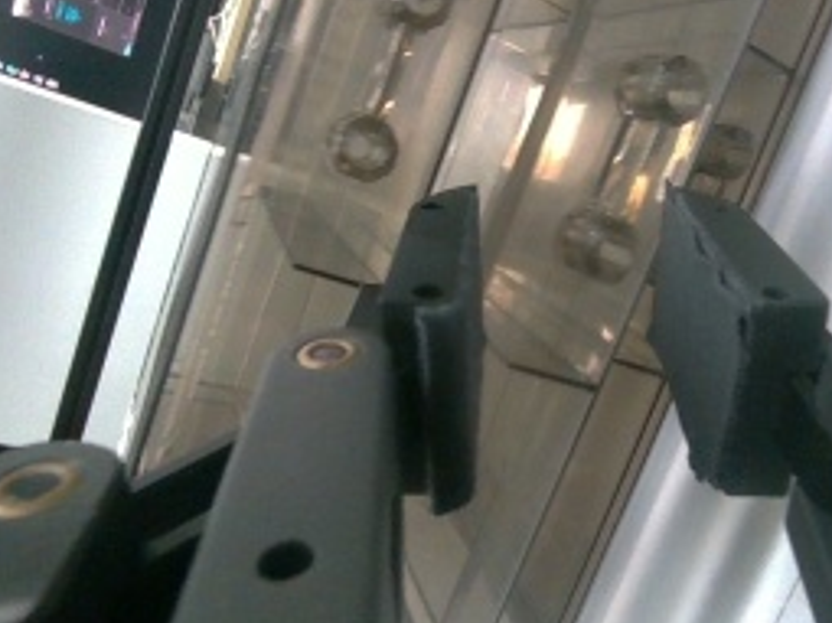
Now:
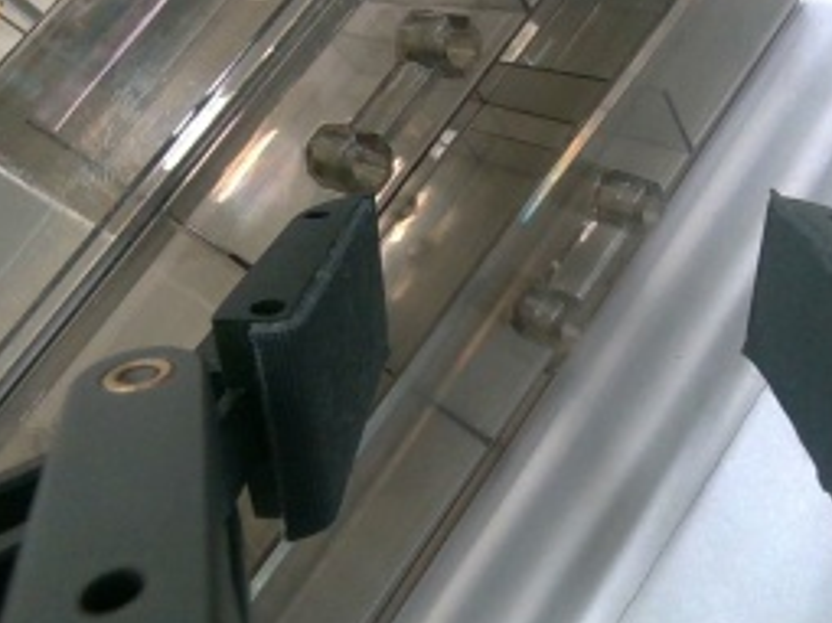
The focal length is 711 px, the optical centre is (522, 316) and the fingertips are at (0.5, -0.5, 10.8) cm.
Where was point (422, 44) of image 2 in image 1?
[390, 9]
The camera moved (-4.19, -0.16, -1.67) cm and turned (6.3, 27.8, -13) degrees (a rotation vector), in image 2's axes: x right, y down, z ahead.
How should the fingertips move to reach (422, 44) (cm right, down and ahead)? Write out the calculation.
In image 1: (390, 9)
Lens distortion: small
Without the rotation = (390, 9) rotated by (-6.3, -27.8, 13) degrees = (68, -23)
Shift in x = 68 - 422 = -354 px
Pixels from centre = 68 - 522 = -454 px
Depth = (focal length · move right - pixels from centre · move ahead) / shift = (711 · (-4.19) - (-454) · (-1.67)) / (-354) = (-2979.09 - 758.18) / (-354) = -3737.27 / (-354) = 10.6 cm
Right of the camera = (x - centre x) · depth / focal length = (422 - 522) · 10.6 / 711 = -1.5 cm
Down from the camera = (y - centre y) · depth / focal length = (44 - 316) · 10.6 / 711 = -4.1 cm
Offset = (right, down, depth) - fingertips = (-1.5, -4.1, 10.6) - (0.5, -0.5, 10.8) = (-2.0, -3.6, -0.2) cm
Would the fingertips close on that exact spot? no
